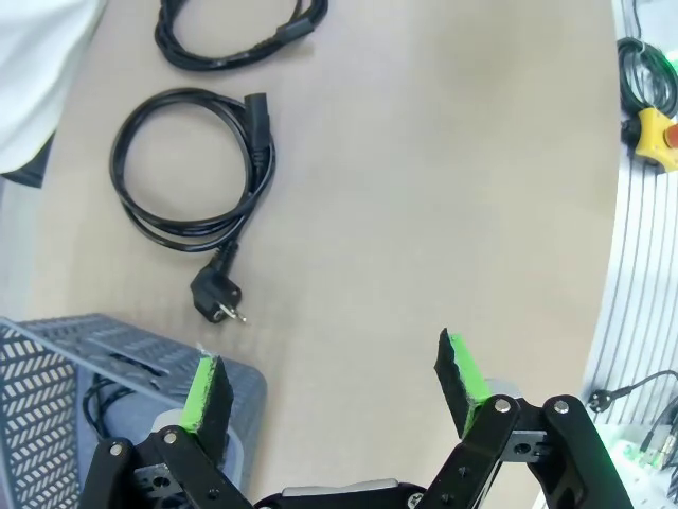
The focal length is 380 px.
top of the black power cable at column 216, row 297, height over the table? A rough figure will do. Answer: roughly 3 centimetres
